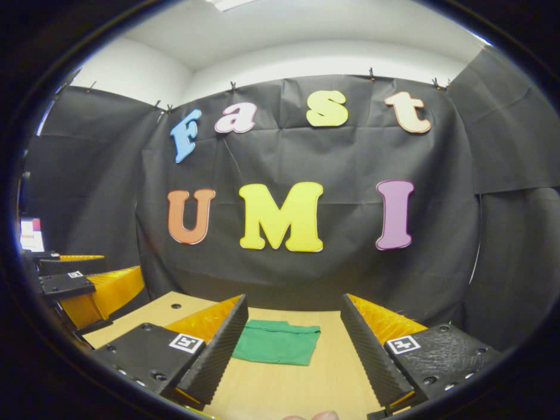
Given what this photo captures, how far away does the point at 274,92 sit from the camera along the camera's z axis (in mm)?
874

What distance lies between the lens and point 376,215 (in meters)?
0.667

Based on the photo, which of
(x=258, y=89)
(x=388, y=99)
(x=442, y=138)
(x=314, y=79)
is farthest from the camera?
(x=258, y=89)

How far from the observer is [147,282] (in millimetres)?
885

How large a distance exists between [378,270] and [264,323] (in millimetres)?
536

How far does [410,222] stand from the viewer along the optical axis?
63.1 cm

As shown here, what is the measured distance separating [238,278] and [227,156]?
0.642 m

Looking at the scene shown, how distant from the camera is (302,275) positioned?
2.379 ft

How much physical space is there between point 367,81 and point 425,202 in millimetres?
811

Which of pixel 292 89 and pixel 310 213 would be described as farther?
pixel 292 89

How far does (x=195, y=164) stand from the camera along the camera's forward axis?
914mm

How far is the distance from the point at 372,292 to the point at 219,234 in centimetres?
74.3

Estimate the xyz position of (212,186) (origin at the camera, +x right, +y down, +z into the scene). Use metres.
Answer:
(-0.321, -0.126, 0.866)

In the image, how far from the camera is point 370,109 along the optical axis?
73.7 centimetres

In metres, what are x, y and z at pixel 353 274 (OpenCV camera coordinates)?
(0.295, 0.297, 0.692)

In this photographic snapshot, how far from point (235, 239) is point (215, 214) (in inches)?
6.47

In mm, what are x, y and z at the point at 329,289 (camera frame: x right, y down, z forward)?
(201, 377, 717)

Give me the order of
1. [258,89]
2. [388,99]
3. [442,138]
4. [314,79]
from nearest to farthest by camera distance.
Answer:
[442,138] < [388,99] < [314,79] < [258,89]

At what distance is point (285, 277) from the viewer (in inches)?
29.09

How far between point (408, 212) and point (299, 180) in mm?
476

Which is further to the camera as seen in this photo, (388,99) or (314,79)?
(314,79)

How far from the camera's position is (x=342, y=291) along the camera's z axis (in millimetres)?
710
